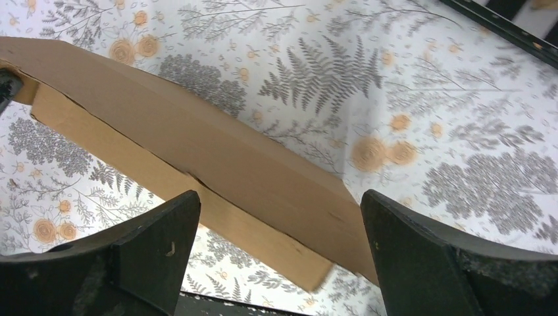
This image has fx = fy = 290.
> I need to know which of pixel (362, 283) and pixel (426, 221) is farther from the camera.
It would be pixel (362, 283).
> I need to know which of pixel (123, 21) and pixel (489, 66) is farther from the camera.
It would be pixel (123, 21).
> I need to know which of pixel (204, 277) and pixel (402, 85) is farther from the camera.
It would be pixel (204, 277).
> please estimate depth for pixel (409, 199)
Its depth is about 14.4 inches.
